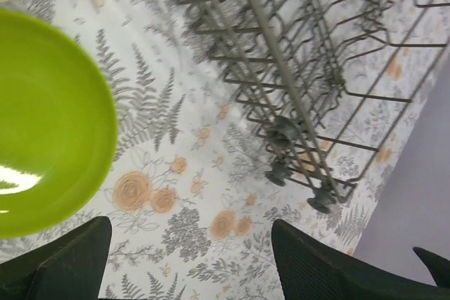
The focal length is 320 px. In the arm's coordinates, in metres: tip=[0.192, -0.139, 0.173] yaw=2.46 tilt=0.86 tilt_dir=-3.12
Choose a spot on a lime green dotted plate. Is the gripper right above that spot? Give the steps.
Lime green dotted plate: at (26, 116)
Going straight down, the gripper lands at: (66, 160)
Gap right in the picture ≈ -0.023 m
Gap up in the picture ≈ 0.037 m
Picture right, in the arm's axes = (cos(yaw), sin(yaw)) = (cos(2.46), sin(2.46)) = (-0.777, 0.630)
Picture up, in the arm's axes = (-sin(yaw), cos(yaw)) = (-0.630, -0.777)
Move = gap right * picture right + gap up * picture up = -0.023 * (-0.777, 0.630) + 0.037 * (-0.630, -0.777) = (-0.005, -0.043) m
Target = tip + move = (0.192, -0.139) + (-0.005, -0.043) = (0.187, -0.182) m
Length of the move = sqrt((-0.005)^2 + (-0.043)^2) = 0.043 m
Lined up (within 0.02 m)? 0.043 >= 0.02, so no
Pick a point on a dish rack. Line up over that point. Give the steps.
Dish rack: at (288, 44)
Going straight down, the gripper lands at: (66, 160)
Gap right in the picture ≈ 0.264 m
Gap up in the picture ≈ 0.093 m
Picture right, in the arm's axes = (cos(yaw), sin(yaw)) = (cos(2.46), sin(2.46)) = (-0.777, 0.630)
Picture up, in the arm's axes = (-sin(yaw), cos(yaw)) = (-0.630, -0.777)
Move = gap right * picture right + gap up * picture up = 0.264 * (-0.777, 0.630) + 0.093 * (-0.630, -0.777) = (-0.264, 0.094) m
Target = tip + move = (0.192, -0.139) + (-0.264, 0.094) = (-0.072, -0.045) m
Length of the move = sqrt((-0.264)^2 + 0.094^2) = 0.280 m
Lined up already (within 0.02 m)? 0.280 >= 0.02, so no
